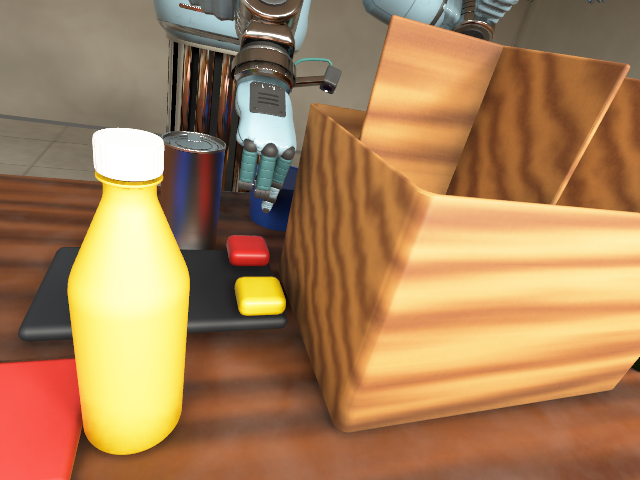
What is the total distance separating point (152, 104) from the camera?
3243 millimetres

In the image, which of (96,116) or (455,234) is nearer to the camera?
(455,234)

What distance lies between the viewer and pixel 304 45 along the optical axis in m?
3.357

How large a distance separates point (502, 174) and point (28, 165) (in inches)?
110.63

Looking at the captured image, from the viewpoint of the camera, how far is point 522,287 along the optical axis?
0.264 metres

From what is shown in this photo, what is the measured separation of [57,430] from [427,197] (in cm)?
26.4

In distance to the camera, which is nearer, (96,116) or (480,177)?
(480,177)

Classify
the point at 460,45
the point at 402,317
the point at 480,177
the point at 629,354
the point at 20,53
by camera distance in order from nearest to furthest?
1. the point at 402,317
2. the point at 460,45
3. the point at 480,177
4. the point at 629,354
5. the point at 20,53

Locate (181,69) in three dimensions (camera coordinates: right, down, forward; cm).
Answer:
(-27.0, -33.3, 75.3)

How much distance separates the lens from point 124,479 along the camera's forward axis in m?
0.236

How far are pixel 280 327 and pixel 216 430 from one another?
0.384ft

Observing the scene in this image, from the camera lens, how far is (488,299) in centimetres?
25.9

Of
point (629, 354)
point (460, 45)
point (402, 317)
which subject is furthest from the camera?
point (629, 354)

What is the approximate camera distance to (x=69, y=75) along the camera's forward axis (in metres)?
2.973

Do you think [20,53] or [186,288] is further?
[20,53]

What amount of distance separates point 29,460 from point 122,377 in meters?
0.079

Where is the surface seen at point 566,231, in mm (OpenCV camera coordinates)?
(157, -5, 247)

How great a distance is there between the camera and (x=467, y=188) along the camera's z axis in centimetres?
31.6

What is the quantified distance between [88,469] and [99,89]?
3.531 meters

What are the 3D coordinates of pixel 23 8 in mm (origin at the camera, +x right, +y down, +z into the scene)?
(-2072, -1618, 2700)

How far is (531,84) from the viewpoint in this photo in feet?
0.860

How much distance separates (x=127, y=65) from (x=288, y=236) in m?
3.315

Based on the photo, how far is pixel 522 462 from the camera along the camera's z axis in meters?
0.307
